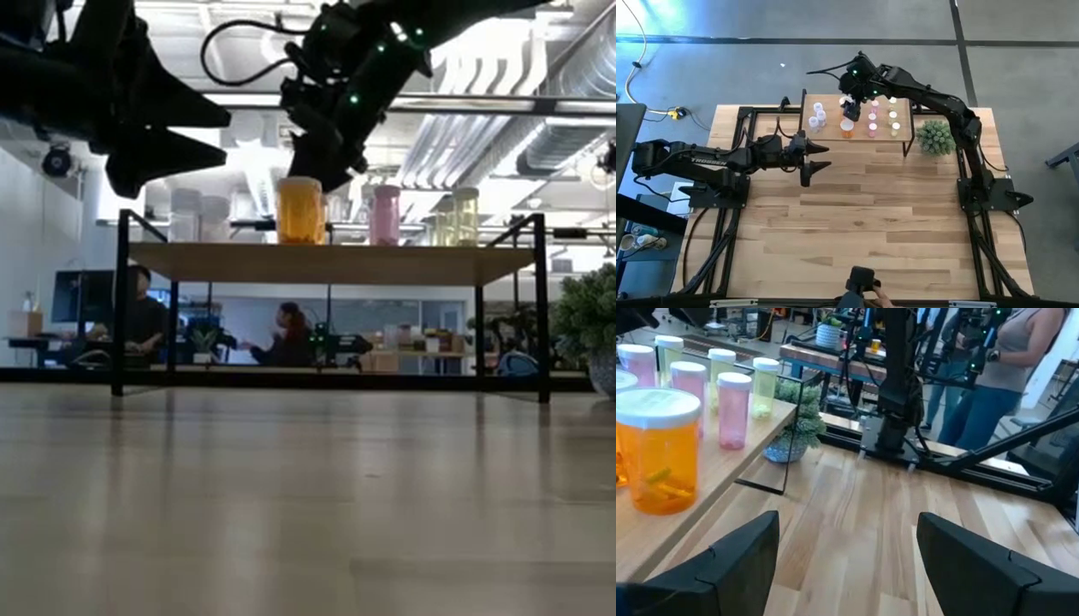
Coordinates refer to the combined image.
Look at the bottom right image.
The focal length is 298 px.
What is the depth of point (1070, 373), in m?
3.451
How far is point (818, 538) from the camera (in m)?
0.404
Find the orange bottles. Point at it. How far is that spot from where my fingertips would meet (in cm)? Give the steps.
Where the fingertips would meet: at (854, 526), depth ≈ 11.0 cm
Orange bottles: at (656, 445), depth ≈ 15.6 cm
Ahead = object depth − fingertip depth = 15.6 − 11.0 = 4.6 cm
Right of the fingertips ≈ -10.1 cm
Down from the fingertips ≈ -3.5 cm
Total distance = √(ahead² + right² + down²) = √(4.6² + (-10.1)² + (-3.5)²) = 11.6 cm
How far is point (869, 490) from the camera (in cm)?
53.1
